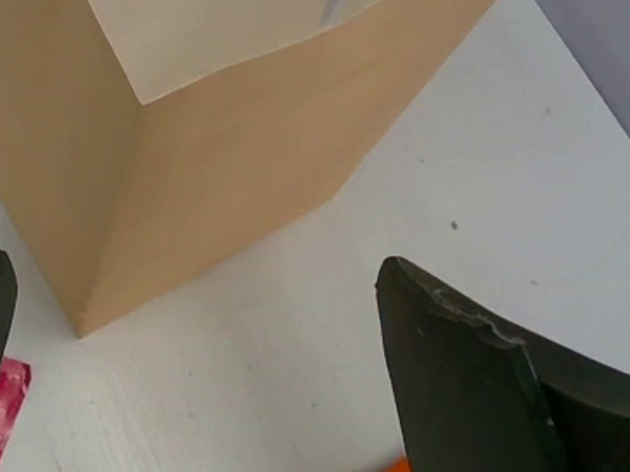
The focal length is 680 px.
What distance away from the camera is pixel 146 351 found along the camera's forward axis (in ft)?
1.353

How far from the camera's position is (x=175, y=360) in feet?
1.370

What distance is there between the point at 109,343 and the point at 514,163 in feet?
1.171

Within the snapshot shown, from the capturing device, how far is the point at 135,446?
391 millimetres

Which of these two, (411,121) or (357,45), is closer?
(357,45)

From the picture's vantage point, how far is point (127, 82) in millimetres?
175

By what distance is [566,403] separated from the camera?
0.255 ft

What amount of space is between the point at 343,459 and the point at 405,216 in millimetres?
181

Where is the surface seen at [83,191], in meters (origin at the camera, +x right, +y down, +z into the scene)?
(-0.088, -0.017, 0.250)

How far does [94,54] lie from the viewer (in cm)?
18.4

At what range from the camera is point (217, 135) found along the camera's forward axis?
0.737 ft

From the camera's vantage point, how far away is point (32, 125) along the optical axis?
0.269m

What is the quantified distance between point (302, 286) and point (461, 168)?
17.6 centimetres

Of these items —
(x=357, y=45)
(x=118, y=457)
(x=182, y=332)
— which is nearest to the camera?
(x=357, y=45)

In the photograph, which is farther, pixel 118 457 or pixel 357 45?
pixel 118 457

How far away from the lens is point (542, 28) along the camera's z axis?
652 millimetres

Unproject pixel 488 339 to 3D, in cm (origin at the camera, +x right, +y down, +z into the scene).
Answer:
(2.4, 1.4, 10.0)

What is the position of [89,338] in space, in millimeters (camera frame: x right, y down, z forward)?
(-137, 62, 402)

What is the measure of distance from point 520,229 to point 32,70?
1.360 feet

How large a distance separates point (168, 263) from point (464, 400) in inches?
10.81

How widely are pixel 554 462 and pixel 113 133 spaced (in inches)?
6.32

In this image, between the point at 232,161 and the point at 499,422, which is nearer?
the point at 499,422

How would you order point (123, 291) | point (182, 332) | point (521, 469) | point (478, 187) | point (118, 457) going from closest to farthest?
point (521, 469)
point (123, 291)
point (118, 457)
point (182, 332)
point (478, 187)
